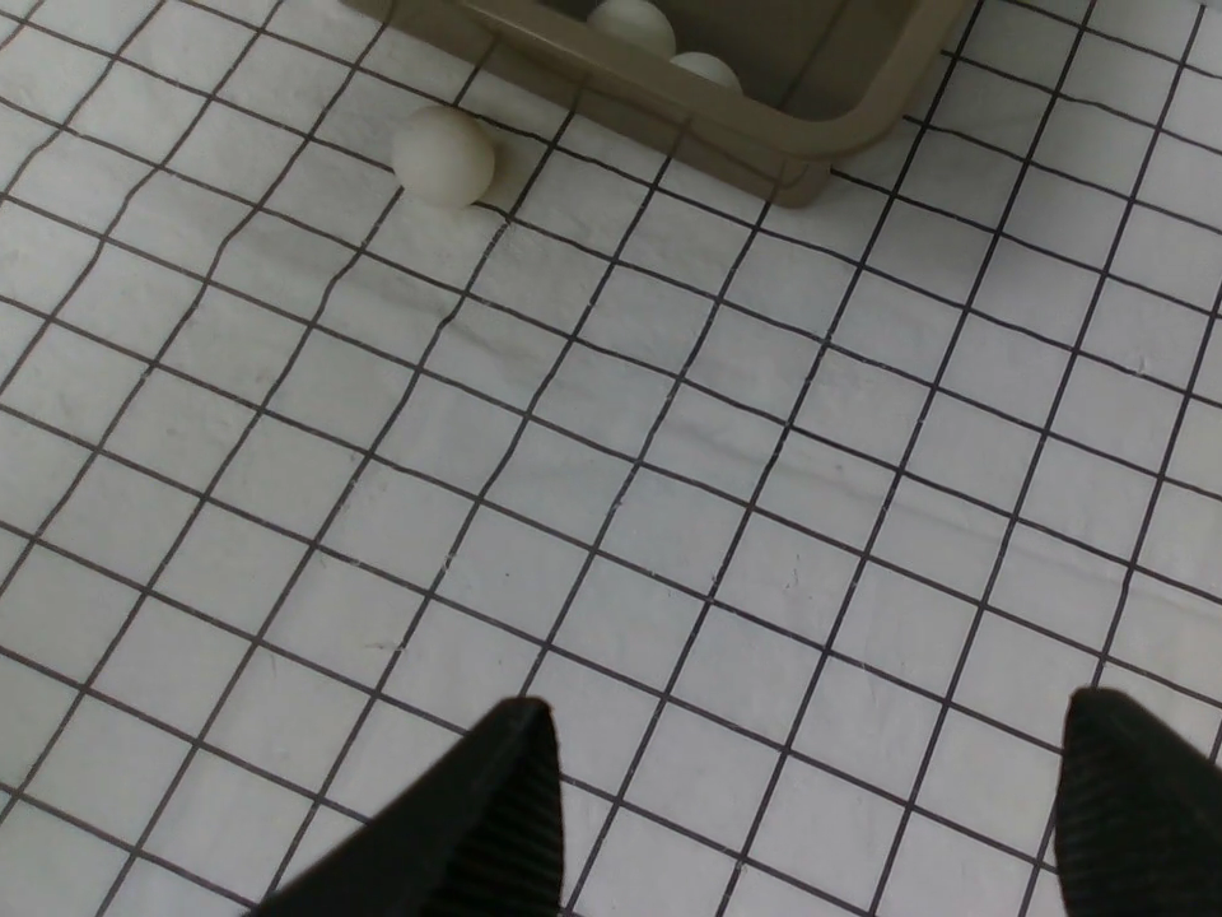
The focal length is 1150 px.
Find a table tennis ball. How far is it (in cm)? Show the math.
Location: (441, 142)
Edge pixels: (422, 200), (465, 114)
Apparent span = √((465 − 422)² + (200 − 114)²) = 96 px
Physical span ≈ 3.9 cm
Depth = focal length × physical span ÷ apparent span = 1150 × 3.9 ÷ 96 = 46.7 cm
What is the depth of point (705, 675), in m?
0.420
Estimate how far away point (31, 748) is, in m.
0.400
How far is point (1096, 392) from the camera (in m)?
0.465
